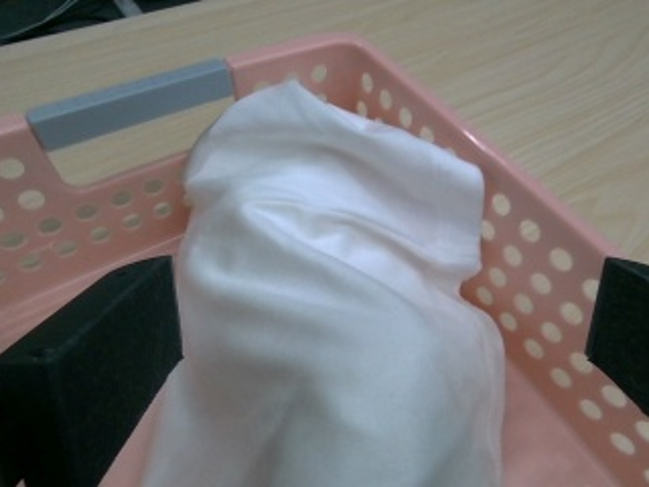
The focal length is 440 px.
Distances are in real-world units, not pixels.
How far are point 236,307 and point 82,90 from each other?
25.4cm

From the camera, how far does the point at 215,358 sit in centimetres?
15.2

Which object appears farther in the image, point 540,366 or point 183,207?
point 183,207

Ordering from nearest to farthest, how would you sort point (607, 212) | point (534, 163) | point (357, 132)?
point (357, 132), point (607, 212), point (534, 163)

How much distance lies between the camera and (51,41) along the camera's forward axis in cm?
34.9

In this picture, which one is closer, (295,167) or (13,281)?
(295,167)

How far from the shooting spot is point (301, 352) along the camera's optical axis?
12.7cm

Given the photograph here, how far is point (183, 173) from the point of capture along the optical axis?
0.680 feet

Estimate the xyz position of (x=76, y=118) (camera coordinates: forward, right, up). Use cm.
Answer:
(17.1, -9.4, 4.7)

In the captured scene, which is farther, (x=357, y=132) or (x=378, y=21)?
(x=378, y=21)

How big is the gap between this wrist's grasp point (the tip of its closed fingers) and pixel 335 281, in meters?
0.032

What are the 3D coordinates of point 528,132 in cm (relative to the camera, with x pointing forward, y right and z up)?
(30.7, 14.6, 7.9)

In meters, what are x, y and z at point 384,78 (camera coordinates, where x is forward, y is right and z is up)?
(0.201, 0.028, 0.076)

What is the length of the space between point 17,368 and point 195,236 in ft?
0.397

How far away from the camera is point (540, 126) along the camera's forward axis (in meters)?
0.311

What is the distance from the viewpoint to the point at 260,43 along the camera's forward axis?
361 millimetres

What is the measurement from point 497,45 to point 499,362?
313mm

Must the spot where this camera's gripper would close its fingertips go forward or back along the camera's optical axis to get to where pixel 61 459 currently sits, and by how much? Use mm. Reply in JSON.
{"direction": "back", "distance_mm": 53}

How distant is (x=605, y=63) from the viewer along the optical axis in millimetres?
365

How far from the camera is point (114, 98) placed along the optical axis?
0.571 ft

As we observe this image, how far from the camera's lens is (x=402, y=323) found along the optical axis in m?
0.132

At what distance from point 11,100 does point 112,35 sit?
0.319 ft

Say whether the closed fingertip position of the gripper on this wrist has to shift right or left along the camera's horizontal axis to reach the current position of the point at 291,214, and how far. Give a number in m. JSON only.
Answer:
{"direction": "left", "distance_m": 0.027}

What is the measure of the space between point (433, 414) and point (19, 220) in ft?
0.581

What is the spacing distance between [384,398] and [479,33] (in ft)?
1.228

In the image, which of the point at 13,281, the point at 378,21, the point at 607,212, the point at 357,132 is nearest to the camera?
the point at 357,132

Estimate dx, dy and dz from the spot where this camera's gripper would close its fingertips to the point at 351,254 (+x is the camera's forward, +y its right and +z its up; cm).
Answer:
(4.9, -0.5, 0.3)
